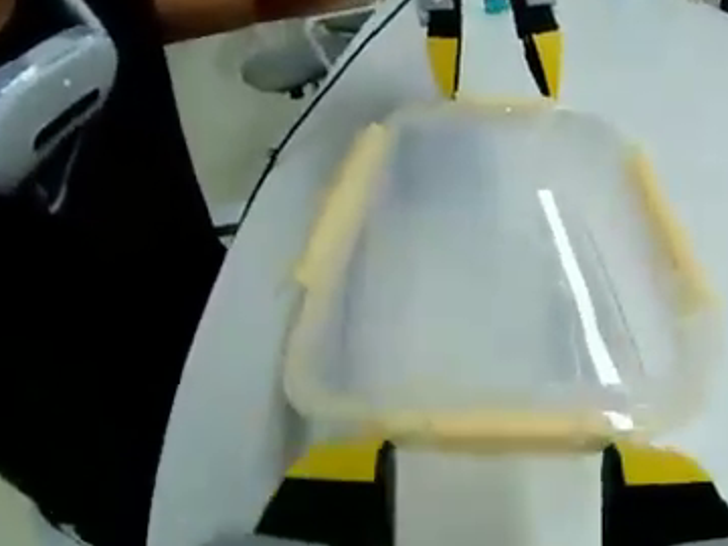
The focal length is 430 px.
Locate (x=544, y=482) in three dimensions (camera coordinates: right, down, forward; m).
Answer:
(0.073, 0.093, 0.158)

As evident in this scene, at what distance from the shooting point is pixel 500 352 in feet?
0.68

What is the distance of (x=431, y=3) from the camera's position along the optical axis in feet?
0.80

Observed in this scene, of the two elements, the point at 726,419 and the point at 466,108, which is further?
the point at 466,108

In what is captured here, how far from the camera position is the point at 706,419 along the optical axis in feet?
0.49

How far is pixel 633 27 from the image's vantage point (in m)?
0.65

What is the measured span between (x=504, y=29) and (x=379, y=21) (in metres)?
0.26

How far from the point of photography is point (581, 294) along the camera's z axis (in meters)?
0.22

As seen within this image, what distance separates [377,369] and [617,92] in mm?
441

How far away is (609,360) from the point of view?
0.19 m

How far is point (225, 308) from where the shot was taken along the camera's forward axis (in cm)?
27.0

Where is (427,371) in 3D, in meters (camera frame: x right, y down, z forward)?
(0.031, 0.049, 0.209)

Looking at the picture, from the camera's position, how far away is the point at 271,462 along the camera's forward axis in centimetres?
19.3

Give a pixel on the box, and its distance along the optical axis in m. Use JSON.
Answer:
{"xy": [502, 265], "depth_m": 0.246}

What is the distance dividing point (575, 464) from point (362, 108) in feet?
1.33

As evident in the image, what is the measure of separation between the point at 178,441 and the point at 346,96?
41.1 cm

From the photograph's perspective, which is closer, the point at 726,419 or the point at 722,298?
the point at 726,419

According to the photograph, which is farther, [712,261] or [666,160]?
[666,160]
